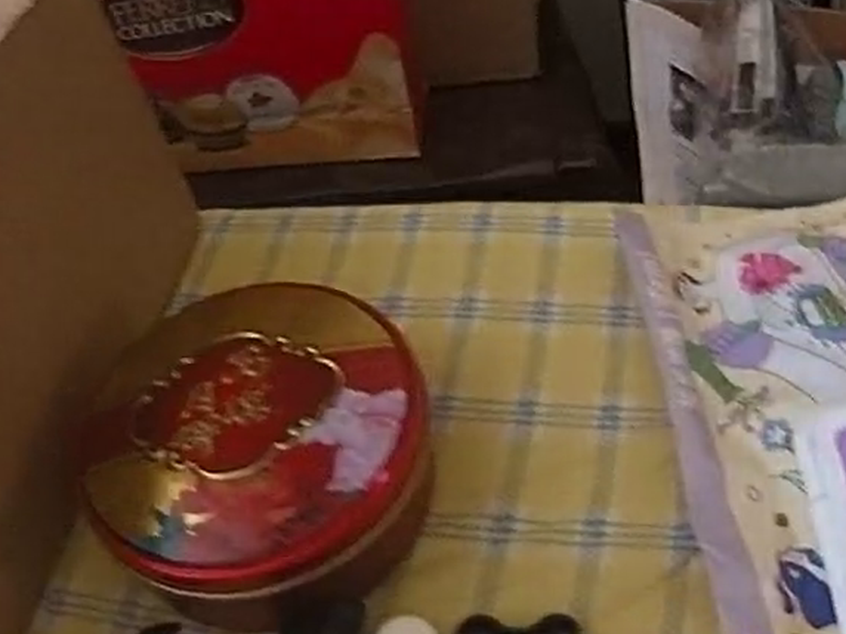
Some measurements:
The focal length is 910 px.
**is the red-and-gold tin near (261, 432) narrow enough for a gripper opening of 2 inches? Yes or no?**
no

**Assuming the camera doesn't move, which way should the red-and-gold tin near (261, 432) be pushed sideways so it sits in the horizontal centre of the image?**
right

